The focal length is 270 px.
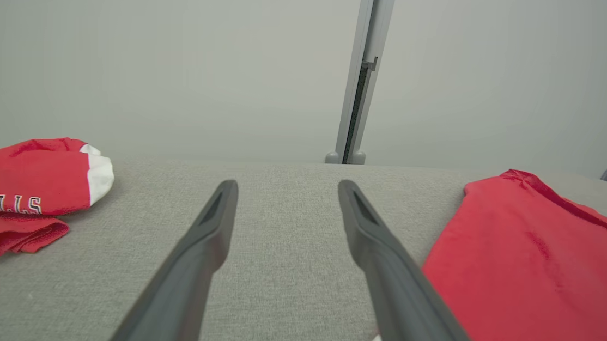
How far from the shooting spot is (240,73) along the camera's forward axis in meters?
0.66

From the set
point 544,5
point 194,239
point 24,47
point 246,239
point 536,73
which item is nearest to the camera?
point 194,239

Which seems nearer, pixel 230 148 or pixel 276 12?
pixel 276 12

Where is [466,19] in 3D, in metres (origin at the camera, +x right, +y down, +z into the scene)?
(0.407, -0.378, 0.670)

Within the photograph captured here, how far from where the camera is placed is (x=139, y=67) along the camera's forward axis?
621 millimetres

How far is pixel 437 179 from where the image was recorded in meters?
0.42

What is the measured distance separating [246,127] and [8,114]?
1.978 feet

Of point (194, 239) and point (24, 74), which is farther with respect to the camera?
point (24, 74)

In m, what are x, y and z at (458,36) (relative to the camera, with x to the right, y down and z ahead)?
(0.396, -0.342, 0.687)

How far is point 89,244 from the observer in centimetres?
23.3

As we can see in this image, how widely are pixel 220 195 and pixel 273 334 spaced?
0.13 metres

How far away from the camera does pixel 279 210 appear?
0.31m

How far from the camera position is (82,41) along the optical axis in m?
0.58

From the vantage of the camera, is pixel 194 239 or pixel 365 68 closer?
pixel 194 239

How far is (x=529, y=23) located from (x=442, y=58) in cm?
24.2

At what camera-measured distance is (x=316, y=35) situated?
25.26 inches

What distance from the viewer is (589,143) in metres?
0.89

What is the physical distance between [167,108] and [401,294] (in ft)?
2.42

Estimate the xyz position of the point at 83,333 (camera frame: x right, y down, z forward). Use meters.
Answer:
(-0.152, 0.112, 0.163)

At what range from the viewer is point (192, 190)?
12.96 inches

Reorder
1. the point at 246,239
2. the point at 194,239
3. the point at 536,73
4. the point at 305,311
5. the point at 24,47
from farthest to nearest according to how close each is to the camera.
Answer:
the point at 536,73 > the point at 24,47 > the point at 246,239 > the point at 305,311 > the point at 194,239

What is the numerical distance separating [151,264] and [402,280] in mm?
228

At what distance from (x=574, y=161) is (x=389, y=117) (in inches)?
29.44
